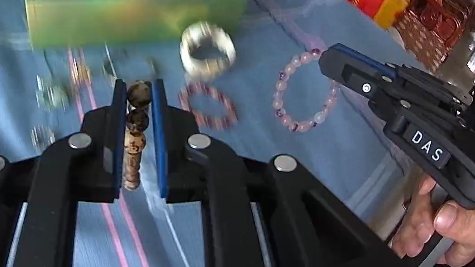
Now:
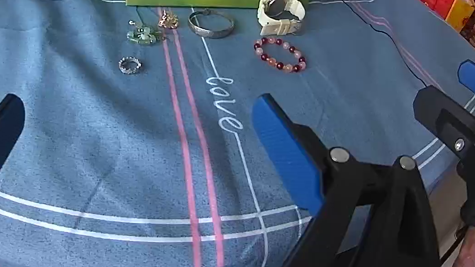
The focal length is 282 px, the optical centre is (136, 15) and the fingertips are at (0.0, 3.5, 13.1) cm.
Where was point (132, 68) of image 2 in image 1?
[44, 140]
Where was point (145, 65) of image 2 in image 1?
[58, 133]
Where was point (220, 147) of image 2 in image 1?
[152, 234]
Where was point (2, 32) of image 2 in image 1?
out of view
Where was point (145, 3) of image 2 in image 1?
[53, 44]
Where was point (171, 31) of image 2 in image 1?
[84, 85]
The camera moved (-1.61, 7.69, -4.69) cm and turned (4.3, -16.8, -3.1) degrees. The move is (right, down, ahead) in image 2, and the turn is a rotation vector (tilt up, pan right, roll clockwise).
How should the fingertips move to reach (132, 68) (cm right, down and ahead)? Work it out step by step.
Same point in image 1: (44, 140)
Lens distortion: too large to triangulate
Depth ~ 27.9 cm
Right of the camera = (x - centre x) * depth / focal length = (132 - 136) * 27.9 / 282 = -0.4 cm
Down from the camera = (y - centre y) * depth / focal length = (68 - 15) * 27.9 / 282 = 5.2 cm
Offset = (right, down, depth) - fingertips = (-0.4, 5.2, 27.9) - (0.0, 3.5, 13.1) = (-0.4, 1.7, 14.8) cm
If I closed now, would that point be between the fingertips? no
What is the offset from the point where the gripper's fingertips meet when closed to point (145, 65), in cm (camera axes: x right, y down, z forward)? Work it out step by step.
Same point in image 1: (58, 133)
Lens distortion: too large to triangulate
Depth ~ 28.4 cm
Right of the camera = (x - centre x) * depth / focal length = (145 - 136) * 28.4 / 282 = 0.9 cm
Down from the camera = (y - centre y) * depth / focal length = (65 - 15) * 28.4 / 282 = 5.0 cm
Offset = (right, down, depth) - fingertips = (0.9, 5.0, 28.4) - (0.0, 3.5, 13.1) = (0.9, 1.5, 15.3) cm
If I closed now, would that point be between the fingertips? no
